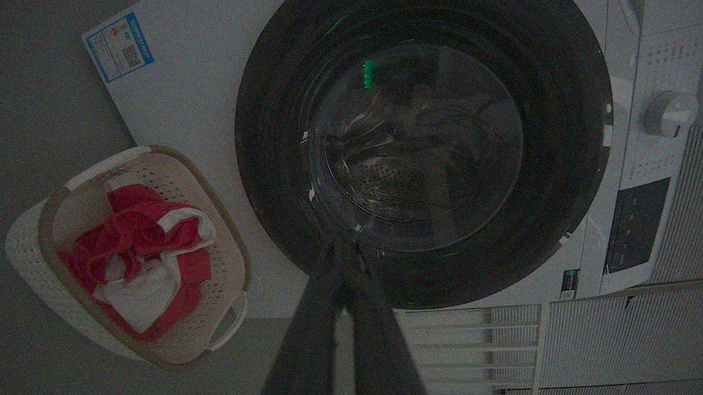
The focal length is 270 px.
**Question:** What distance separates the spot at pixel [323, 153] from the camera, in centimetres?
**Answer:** 39.0 centimeters.

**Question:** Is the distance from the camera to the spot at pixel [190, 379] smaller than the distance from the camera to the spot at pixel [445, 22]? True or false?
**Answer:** False

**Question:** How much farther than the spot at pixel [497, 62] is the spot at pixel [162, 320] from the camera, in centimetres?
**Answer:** Around 8.3 centimeters, I think.

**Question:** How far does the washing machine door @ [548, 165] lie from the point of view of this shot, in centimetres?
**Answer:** Roughly 30.4 centimeters.

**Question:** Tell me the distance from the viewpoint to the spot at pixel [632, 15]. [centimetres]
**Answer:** I'd say 24.2 centimeters.

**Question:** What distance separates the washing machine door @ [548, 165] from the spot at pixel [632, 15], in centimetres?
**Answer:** Just about 16.5 centimeters.

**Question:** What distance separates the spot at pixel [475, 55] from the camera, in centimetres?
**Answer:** It's about 28.7 centimeters away.

